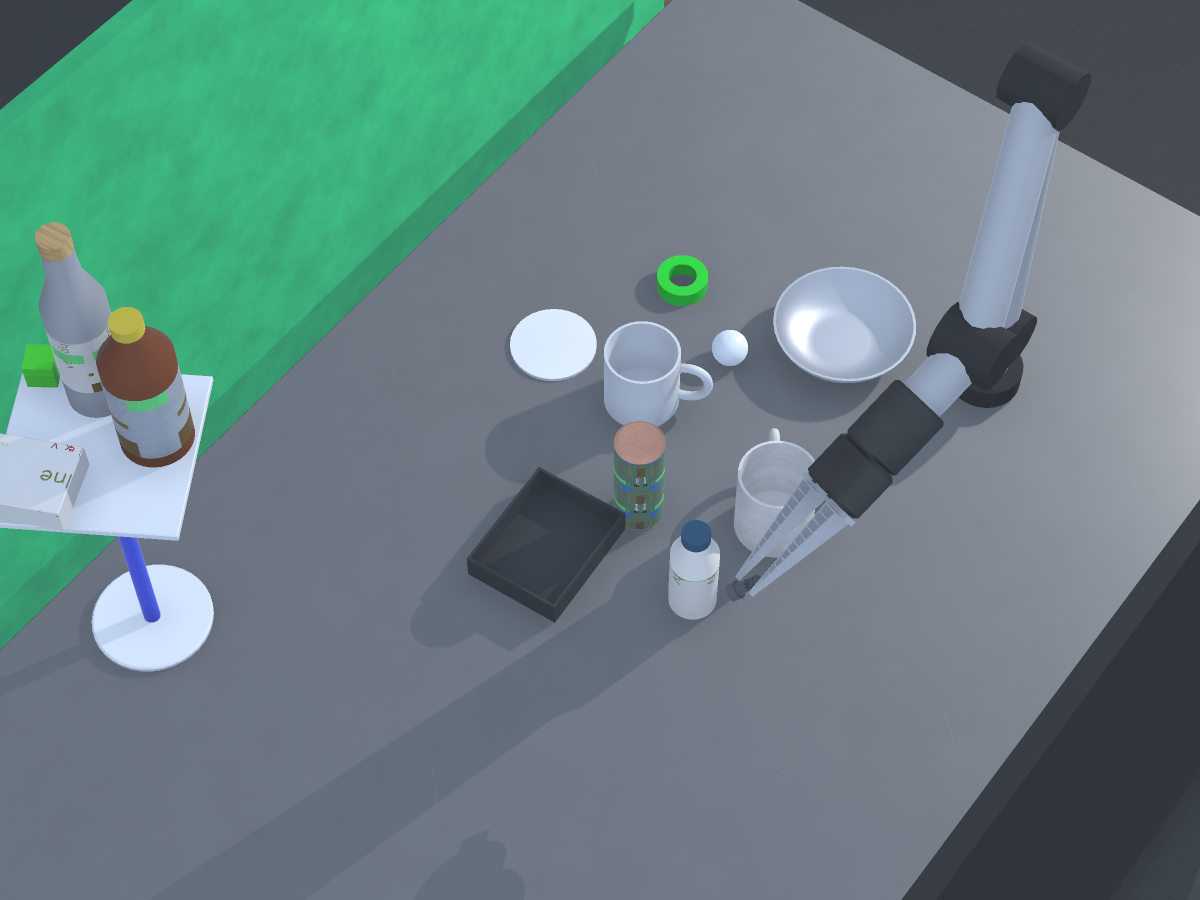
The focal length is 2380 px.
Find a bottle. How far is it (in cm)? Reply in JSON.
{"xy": [73, 319], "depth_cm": 209.5}
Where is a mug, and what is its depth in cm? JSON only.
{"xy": [646, 374], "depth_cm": 262.8}
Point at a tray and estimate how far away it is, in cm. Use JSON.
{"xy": [546, 544], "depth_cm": 250.7}
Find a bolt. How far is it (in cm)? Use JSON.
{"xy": [740, 588], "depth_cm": 226.7}
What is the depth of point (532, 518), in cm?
252.5
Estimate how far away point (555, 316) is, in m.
2.673
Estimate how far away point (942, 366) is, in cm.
222.6
